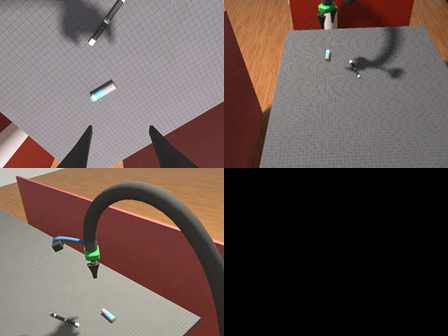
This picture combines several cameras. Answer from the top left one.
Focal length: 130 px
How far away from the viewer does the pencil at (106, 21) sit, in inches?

10.8 in

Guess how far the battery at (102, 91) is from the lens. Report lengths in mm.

315 mm

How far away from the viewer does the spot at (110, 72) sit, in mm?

319 mm

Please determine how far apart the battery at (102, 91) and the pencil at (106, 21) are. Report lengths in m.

0.152 m

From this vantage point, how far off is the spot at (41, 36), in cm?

28.7 cm

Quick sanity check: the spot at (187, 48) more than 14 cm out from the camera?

Yes

